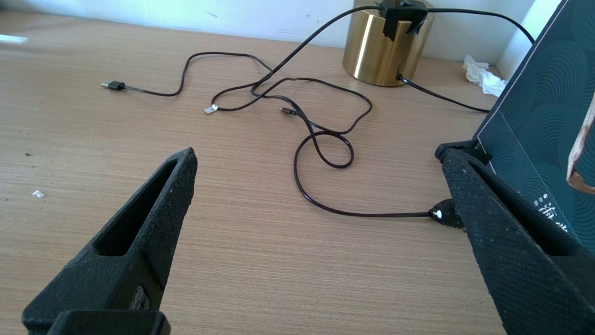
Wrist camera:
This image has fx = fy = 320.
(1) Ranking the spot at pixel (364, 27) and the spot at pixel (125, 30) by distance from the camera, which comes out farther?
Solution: spot at pixel (125, 30)
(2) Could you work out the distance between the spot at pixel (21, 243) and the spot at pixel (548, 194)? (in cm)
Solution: 48.0
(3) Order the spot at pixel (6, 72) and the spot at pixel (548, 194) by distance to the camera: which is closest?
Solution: spot at pixel (548, 194)
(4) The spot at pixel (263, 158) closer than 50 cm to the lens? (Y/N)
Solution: Y
